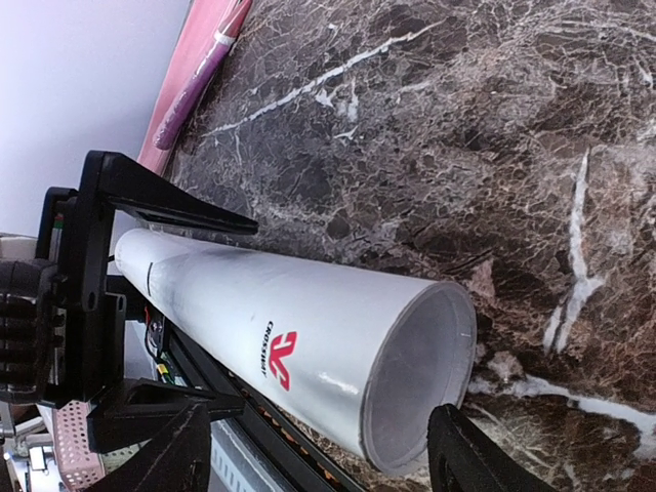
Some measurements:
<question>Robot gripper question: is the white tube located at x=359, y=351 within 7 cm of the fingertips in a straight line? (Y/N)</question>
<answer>Y.</answer>
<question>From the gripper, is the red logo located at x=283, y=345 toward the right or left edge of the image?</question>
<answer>left</answer>
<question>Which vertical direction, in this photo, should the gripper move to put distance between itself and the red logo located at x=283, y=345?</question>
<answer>down</answer>
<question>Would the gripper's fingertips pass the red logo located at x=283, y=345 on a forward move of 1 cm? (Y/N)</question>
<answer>N.</answer>
